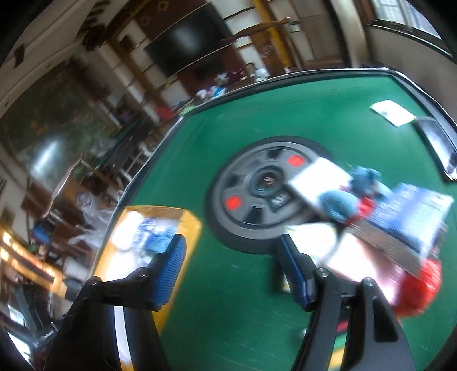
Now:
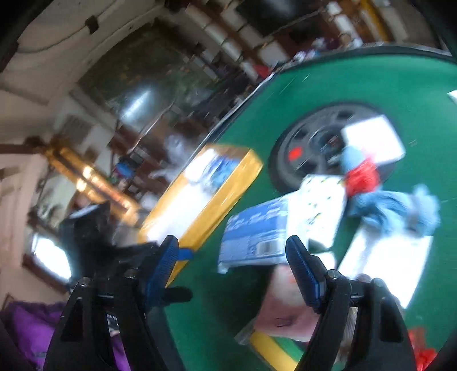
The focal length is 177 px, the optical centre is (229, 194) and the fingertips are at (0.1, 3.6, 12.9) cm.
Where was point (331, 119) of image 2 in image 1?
[262, 159]
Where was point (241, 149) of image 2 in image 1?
[171, 208]
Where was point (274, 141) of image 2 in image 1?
[203, 193]
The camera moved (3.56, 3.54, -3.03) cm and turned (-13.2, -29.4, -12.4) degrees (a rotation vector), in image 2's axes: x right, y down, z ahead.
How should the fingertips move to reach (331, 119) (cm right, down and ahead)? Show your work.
In image 1: (262, 159)
Lens distortion: too large to triangulate
Estimated depth: about 23.6 cm
Right of the camera: about 16.6 cm
Down from the camera: about -12.3 cm
From the fingertips = (right, down, depth) - fingertips = (16.6, -12.3, 23.6) - (0.1, 3.6, 12.9) = (16.5, -15.9, 10.7) cm
Between the fingers? no
